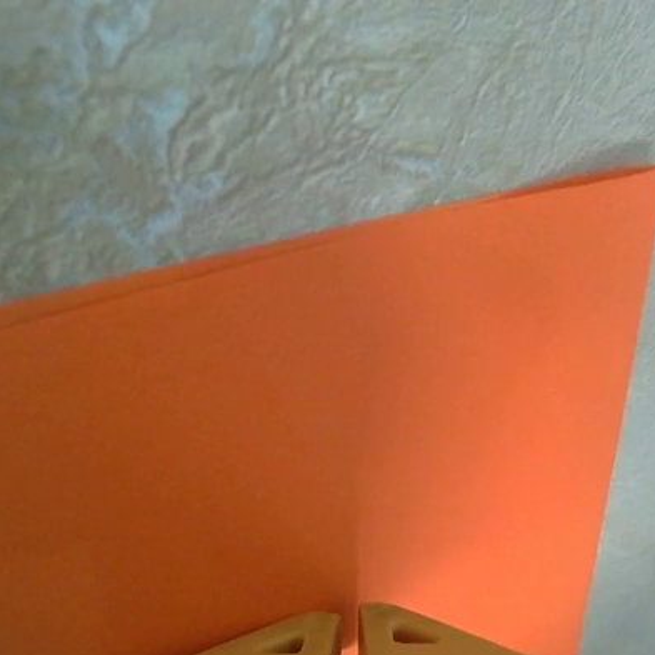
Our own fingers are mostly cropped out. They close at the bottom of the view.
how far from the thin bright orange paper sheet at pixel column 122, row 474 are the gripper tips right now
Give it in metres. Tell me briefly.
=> That's about 0.046 metres.
